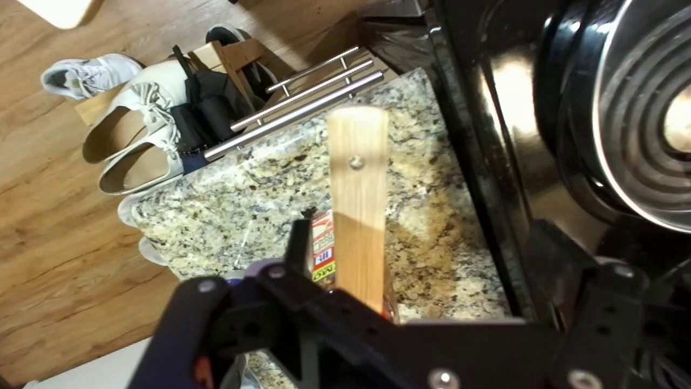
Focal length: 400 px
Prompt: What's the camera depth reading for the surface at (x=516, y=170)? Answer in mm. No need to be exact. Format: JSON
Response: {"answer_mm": 281}

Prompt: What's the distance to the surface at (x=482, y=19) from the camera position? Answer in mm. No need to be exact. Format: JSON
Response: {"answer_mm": 237}

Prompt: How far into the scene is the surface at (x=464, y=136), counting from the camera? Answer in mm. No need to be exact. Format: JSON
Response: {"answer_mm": 294}

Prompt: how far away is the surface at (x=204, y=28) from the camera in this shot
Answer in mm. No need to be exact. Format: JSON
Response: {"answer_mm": 1068}

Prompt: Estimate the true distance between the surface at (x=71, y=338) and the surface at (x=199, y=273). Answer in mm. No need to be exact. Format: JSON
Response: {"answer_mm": 1488}

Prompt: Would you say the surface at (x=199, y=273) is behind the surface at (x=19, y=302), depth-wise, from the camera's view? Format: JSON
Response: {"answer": false}

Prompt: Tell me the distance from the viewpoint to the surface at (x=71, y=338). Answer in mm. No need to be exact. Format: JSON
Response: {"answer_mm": 1476}

